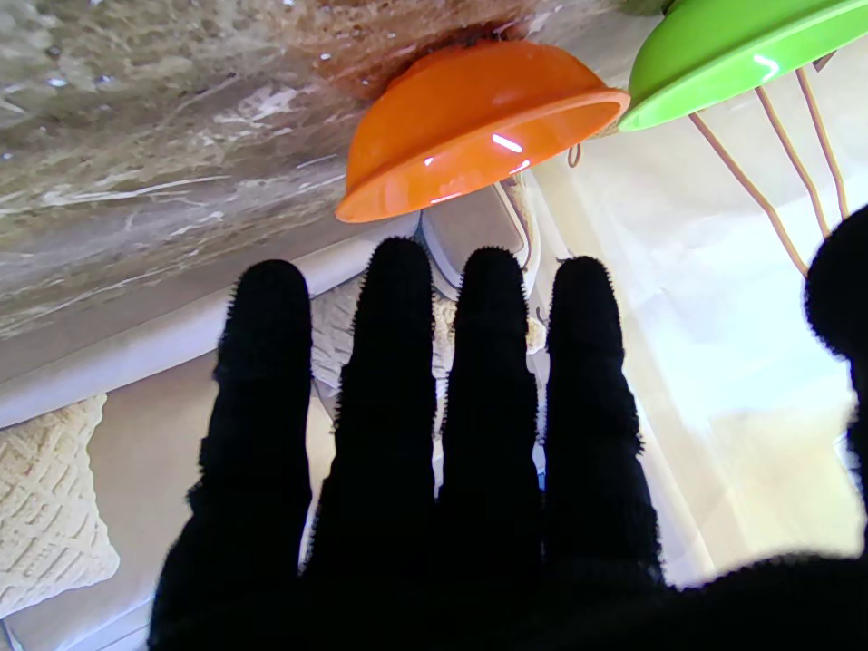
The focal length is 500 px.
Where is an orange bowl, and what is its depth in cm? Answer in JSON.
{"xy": [494, 103], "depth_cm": 18.0}
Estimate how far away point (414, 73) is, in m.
0.20
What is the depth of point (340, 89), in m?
0.21
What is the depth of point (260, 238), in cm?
47.1
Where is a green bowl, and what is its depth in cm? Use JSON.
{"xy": [728, 42], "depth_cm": 21.3}
